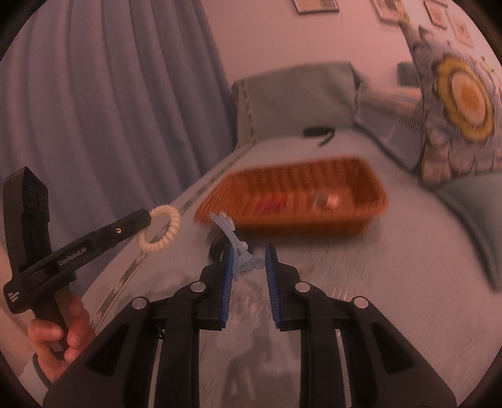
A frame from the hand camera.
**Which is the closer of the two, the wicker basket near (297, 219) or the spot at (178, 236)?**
The wicker basket near (297, 219).

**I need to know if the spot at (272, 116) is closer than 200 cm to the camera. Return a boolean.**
True

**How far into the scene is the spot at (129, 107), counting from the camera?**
55.0 cm.

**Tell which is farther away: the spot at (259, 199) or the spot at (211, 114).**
The spot at (211, 114).

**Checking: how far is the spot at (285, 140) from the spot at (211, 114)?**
45.6 cm.

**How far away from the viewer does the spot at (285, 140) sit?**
101.2 cm.

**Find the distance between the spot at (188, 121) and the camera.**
82.9 cm.

